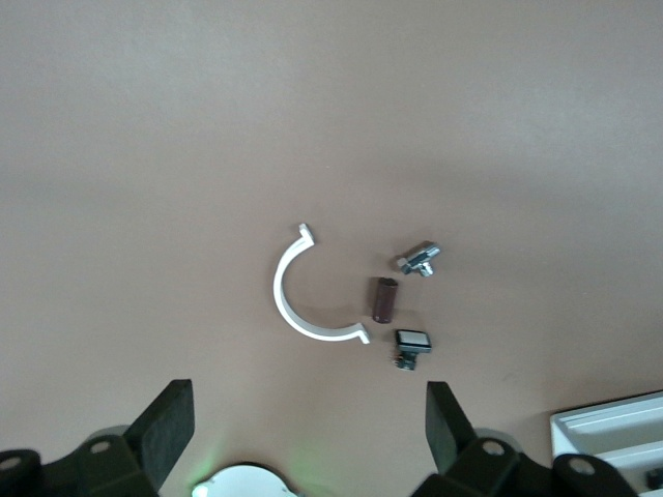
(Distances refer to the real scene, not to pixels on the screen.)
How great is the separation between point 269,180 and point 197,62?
0.539 ft

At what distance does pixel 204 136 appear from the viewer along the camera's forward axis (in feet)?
1.68

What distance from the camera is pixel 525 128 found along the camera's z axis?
517 millimetres

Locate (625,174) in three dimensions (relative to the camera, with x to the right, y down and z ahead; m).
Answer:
(0.394, -0.106, 0.539)

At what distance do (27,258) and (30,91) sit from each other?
22.6 cm

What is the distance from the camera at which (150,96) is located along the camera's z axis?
1.621ft

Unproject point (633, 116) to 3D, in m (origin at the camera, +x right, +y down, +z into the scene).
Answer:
(0.386, -0.176, 0.514)

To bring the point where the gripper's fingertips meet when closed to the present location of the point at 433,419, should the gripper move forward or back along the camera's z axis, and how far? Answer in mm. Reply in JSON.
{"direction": "back", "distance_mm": 24}

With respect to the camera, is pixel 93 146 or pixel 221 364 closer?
pixel 93 146

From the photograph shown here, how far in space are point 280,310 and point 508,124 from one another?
1.293 feet

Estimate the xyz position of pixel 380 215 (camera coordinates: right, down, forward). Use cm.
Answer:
(6.3, -5.1, 55.1)

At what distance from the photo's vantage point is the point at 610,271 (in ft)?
1.93

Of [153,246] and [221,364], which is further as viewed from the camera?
[221,364]

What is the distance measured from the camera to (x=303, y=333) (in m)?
0.61

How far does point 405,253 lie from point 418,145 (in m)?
0.15

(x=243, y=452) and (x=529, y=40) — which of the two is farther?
(x=243, y=452)

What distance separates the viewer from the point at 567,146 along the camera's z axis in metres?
0.53

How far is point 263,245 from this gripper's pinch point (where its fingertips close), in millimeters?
414

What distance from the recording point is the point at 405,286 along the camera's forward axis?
58.6 cm

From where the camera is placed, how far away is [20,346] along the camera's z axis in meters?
0.61

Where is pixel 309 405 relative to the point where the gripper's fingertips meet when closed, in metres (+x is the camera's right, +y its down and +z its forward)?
(-0.031, 0.186, 0.488)

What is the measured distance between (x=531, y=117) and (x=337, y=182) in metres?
0.26

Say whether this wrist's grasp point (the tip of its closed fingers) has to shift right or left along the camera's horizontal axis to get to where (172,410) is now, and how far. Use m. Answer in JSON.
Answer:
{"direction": "left", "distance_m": 0.044}

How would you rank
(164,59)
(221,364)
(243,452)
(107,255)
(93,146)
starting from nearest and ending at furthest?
(164,59)
(93,146)
(107,255)
(221,364)
(243,452)

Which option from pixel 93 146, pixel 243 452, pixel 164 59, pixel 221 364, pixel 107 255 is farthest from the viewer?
pixel 243 452

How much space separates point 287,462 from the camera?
2.272ft

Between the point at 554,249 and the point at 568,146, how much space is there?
0.14 m
